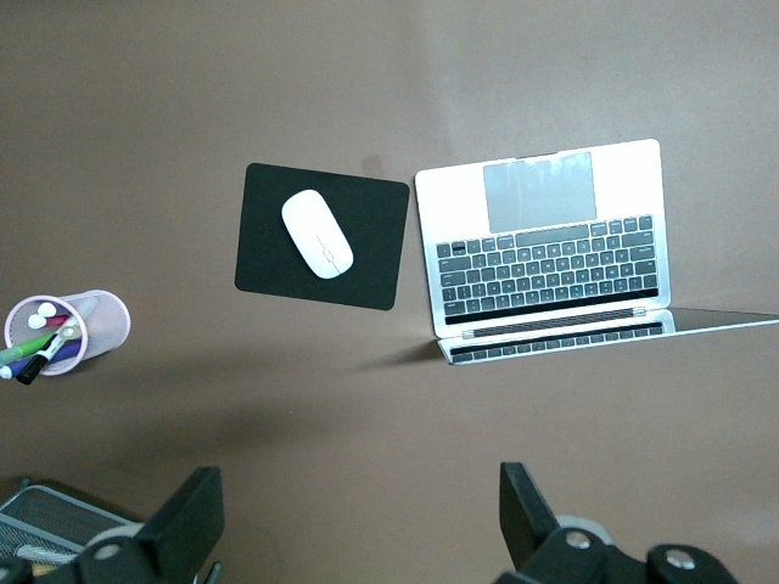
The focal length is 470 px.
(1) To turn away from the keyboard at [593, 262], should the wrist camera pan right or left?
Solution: Left
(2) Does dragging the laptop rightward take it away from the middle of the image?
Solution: Yes
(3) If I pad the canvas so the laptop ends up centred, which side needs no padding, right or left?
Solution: Left
